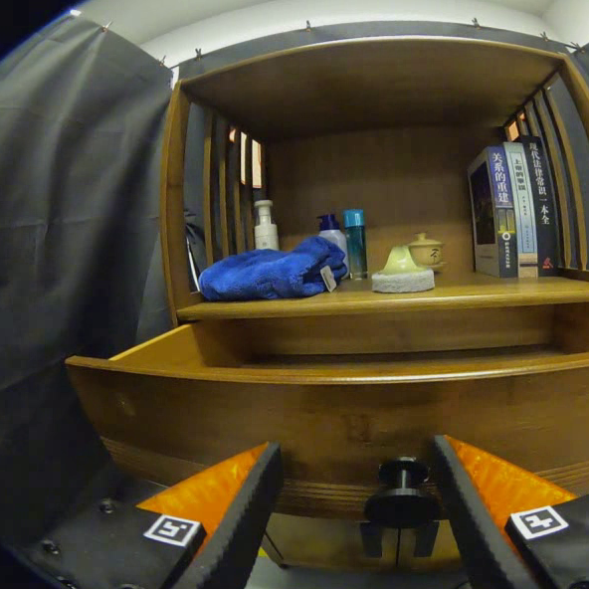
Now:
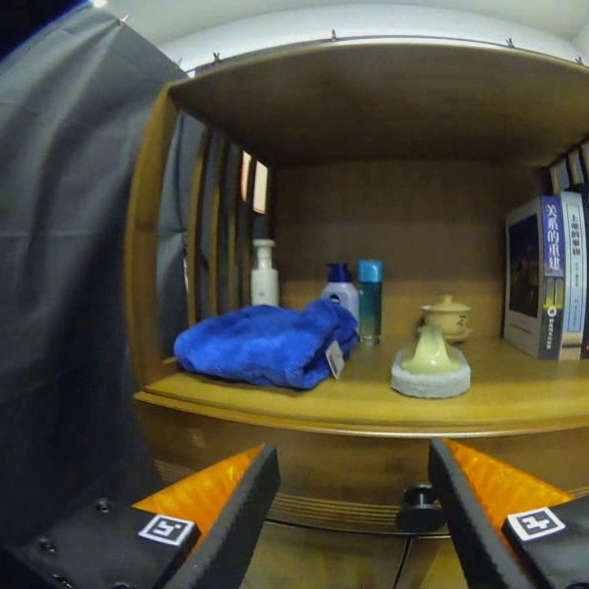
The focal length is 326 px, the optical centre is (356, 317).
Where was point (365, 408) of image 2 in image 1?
[352, 300]
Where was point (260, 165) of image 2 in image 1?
[254, 142]
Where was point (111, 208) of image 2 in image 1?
[119, 194]
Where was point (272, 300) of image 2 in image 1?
[273, 247]
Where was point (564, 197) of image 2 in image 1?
[508, 146]
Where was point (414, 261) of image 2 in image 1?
[392, 210]
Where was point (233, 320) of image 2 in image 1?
[244, 258]
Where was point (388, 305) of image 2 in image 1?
[372, 247]
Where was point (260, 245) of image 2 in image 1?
[260, 205]
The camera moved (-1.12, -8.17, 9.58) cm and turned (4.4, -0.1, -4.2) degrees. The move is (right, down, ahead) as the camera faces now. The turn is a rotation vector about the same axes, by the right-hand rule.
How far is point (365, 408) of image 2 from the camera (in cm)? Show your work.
Match in image 1: (352, 300)
Lens distortion: too large to triangulate
Depth by eye ≈ 26.3 cm
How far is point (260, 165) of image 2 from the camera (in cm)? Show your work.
Match in image 1: (254, 142)
Lens distortion: too large to triangulate
Depth by eye ≈ 52.4 cm
